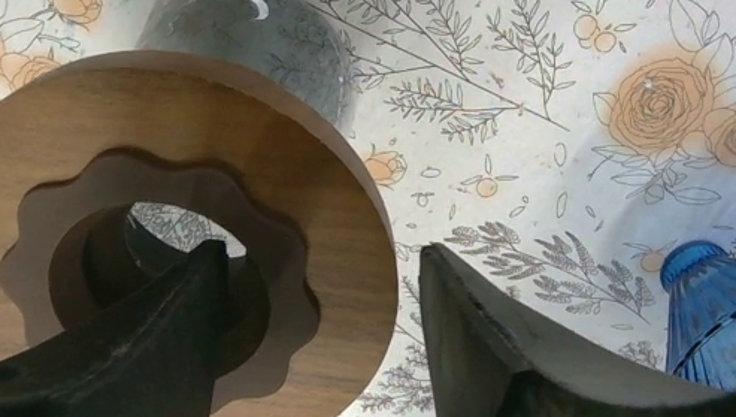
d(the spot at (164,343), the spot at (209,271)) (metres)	0.031
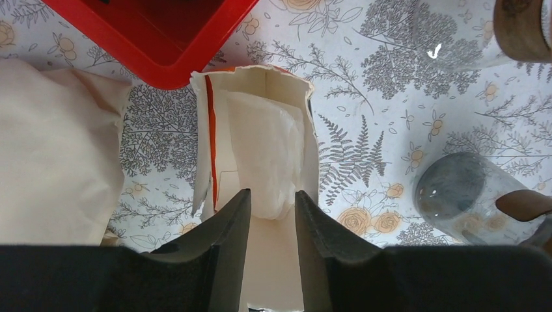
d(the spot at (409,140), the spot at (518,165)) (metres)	0.142
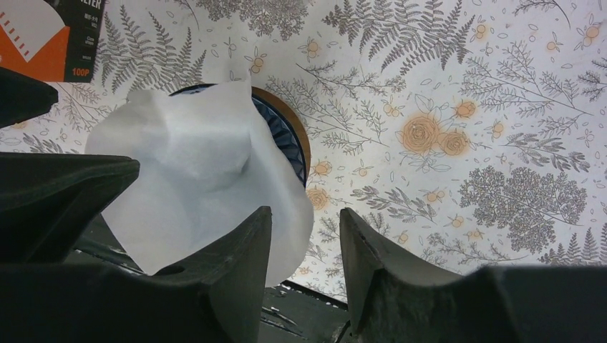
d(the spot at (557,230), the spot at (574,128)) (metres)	0.125
